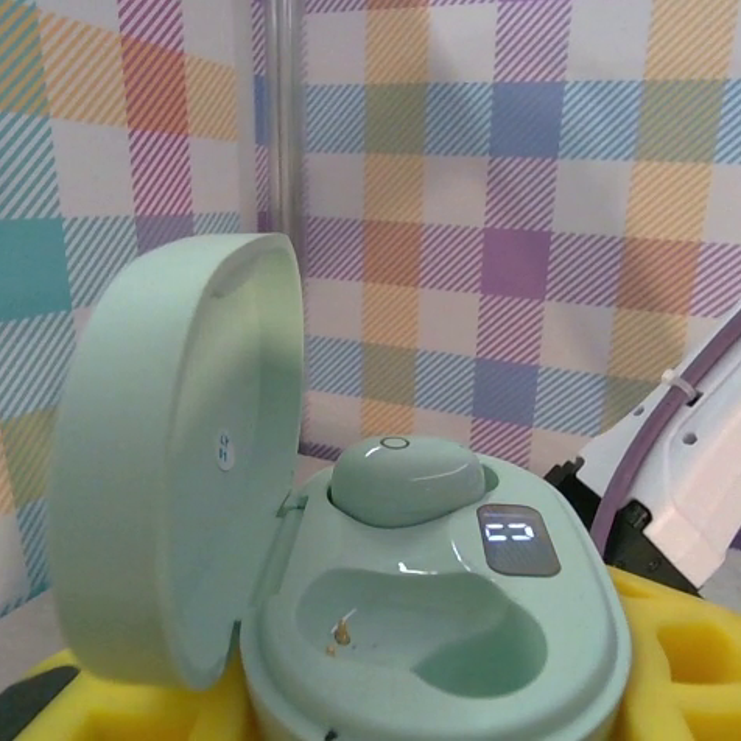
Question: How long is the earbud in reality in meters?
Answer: ~0.022 m

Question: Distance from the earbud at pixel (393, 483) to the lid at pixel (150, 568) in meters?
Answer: ~0.041 m

